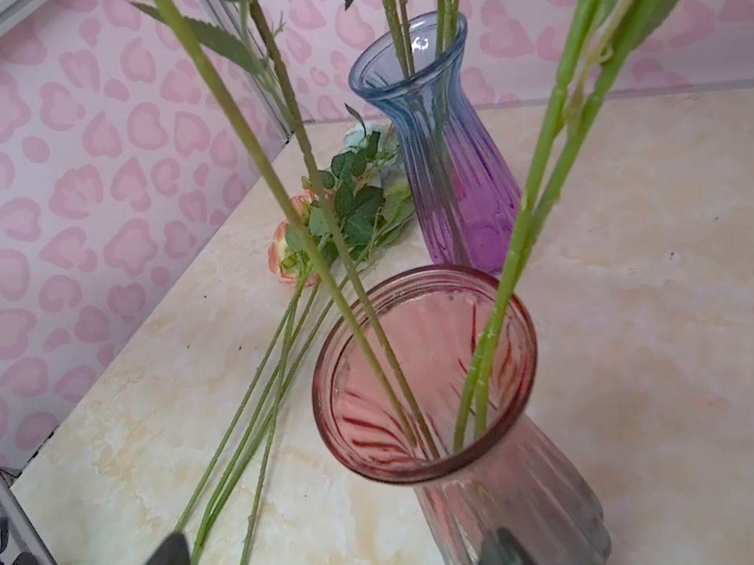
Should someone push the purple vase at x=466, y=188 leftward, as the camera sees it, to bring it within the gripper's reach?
yes

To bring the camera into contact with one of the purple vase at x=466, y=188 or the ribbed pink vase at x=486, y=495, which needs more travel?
the purple vase

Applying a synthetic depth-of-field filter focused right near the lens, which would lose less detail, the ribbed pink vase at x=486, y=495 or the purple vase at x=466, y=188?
the ribbed pink vase

